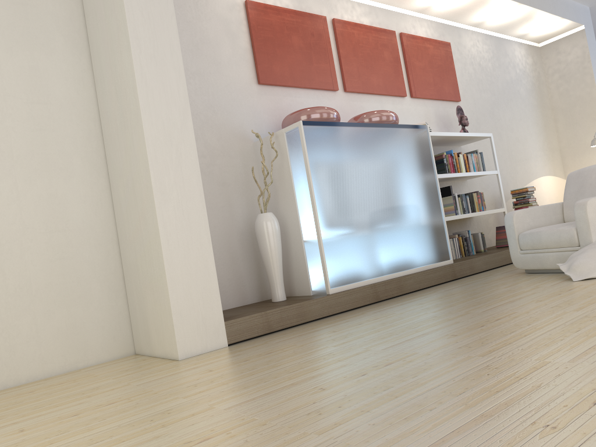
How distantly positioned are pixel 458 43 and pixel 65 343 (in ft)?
20.0

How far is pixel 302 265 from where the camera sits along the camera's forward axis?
14.0 feet

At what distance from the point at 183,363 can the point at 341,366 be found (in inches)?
45.5

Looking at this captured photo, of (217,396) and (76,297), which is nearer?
(217,396)

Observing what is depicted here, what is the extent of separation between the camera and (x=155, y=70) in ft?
11.0

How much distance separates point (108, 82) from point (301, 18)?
2.32 meters

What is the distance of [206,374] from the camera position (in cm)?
264

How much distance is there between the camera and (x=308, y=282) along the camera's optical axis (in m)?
4.22

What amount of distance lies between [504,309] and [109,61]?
305cm

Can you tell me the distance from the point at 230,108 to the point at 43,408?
2857 mm

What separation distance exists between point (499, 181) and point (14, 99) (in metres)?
5.19

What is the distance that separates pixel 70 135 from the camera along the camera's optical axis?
3.67m

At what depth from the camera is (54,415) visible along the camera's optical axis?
233 centimetres

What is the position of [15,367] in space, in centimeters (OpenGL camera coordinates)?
(-178, -91, -325)

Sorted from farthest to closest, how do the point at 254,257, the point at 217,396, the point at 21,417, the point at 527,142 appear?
the point at 527,142 > the point at 254,257 > the point at 21,417 > the point at 217,396

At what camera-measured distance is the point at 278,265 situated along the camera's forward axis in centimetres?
414

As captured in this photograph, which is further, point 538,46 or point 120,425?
point 538,46

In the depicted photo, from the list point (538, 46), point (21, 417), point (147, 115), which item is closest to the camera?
point (21, 417)

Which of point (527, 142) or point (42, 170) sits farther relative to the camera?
point (527, 142)

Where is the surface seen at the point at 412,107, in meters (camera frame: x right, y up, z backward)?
(1.37, 1.38, -6.16)

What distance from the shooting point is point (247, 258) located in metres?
4.42

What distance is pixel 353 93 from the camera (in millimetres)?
5542

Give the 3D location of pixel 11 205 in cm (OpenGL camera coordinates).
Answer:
(-187, 12, -337)
